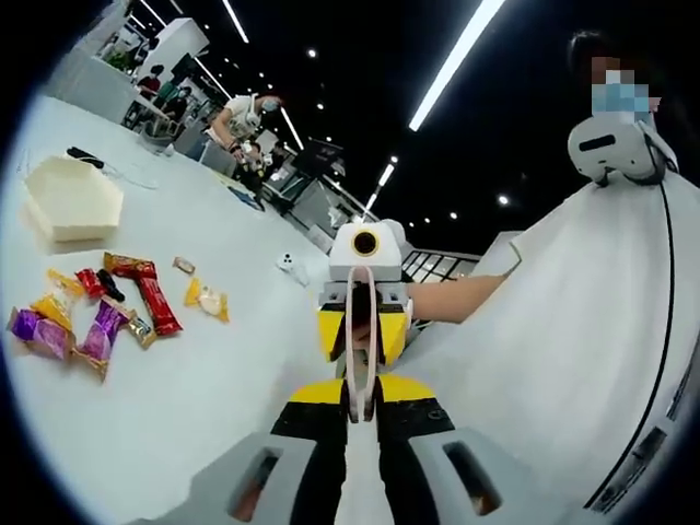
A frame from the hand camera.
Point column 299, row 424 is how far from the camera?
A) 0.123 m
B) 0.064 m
B) 0.064 m
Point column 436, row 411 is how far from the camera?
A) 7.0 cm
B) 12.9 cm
A) 7.0 cm
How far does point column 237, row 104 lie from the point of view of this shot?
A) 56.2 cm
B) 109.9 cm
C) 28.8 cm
B) 109.9 cm
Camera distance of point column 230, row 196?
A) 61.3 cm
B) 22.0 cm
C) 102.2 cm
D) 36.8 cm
C) 102.2 cm
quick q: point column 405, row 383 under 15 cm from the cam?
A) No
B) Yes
B) Yes
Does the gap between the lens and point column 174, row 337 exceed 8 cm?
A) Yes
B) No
A) Yes
